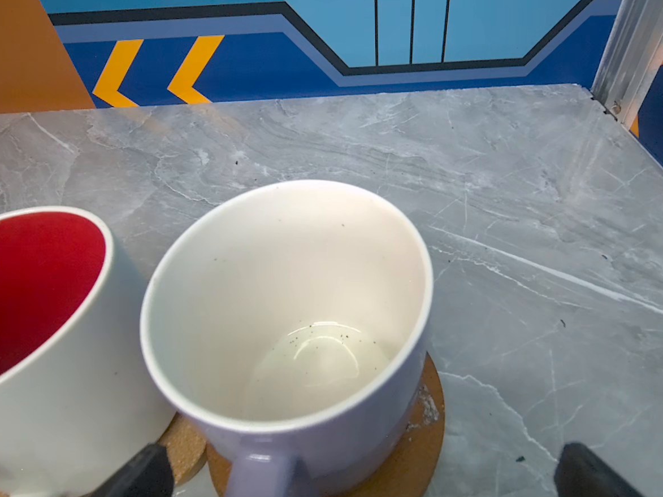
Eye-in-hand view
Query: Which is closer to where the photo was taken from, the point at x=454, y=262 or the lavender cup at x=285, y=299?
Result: the lavender cup at x=285, y=299
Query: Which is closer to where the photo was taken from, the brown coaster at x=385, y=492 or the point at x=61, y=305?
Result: the brown coaster at x=385, y=492
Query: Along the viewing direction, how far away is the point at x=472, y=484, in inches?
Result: 6.3 inches
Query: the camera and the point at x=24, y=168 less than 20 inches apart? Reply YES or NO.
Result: YES
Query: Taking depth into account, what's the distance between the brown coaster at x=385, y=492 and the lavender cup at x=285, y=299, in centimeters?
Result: 8.7 centimeters
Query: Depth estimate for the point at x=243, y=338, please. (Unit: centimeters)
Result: 17.2 centimeters
